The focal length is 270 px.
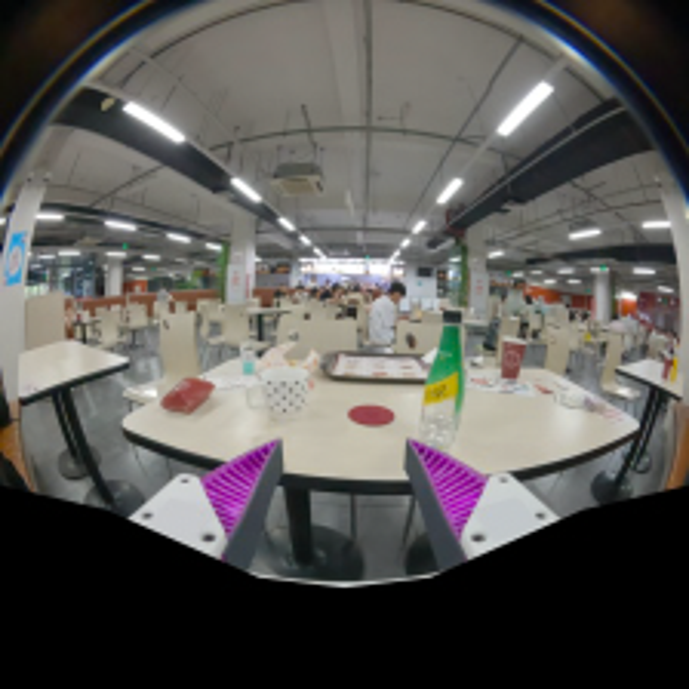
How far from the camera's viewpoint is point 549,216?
4304mm

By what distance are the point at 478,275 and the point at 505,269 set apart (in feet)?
4.220

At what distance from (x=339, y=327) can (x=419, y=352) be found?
0.370m

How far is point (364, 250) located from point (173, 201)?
548.2 centimetres

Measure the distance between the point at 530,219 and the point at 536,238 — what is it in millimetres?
953

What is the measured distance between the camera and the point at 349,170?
4.392 metres

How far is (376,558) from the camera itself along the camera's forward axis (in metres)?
0.849

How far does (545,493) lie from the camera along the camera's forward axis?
1.013 metres

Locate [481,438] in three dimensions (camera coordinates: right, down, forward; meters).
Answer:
(0.234, 0.165, 0.403)

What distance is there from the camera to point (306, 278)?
749.9 cm

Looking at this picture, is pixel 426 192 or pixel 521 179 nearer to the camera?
pixel 521 179

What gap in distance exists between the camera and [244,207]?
186.43 inches

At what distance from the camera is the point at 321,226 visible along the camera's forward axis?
682.7 cm

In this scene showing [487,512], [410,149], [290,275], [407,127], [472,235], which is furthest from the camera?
[290,275]

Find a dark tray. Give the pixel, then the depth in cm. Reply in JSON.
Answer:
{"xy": [379, 367], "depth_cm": 83.6}

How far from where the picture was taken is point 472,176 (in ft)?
13.063

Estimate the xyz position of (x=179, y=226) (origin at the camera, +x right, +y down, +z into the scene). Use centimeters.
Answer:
(-483.7, -340.5, 614.8)

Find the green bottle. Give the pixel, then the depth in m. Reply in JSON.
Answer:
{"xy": [444, 373], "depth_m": 0.365}

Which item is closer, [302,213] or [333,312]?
[333,312]
